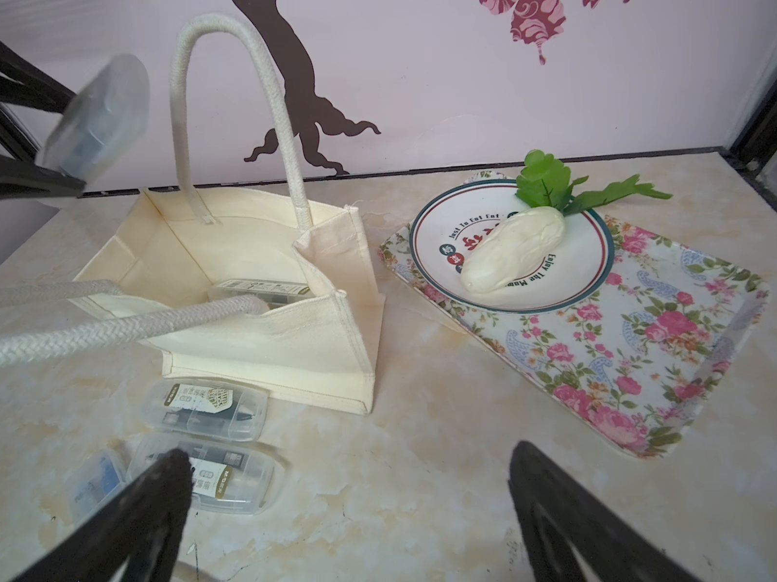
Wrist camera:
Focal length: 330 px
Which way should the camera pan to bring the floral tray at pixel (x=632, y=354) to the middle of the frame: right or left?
right
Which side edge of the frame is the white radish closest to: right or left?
right
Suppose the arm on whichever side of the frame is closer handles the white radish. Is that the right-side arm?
yes
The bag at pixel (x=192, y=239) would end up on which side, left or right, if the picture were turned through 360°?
left
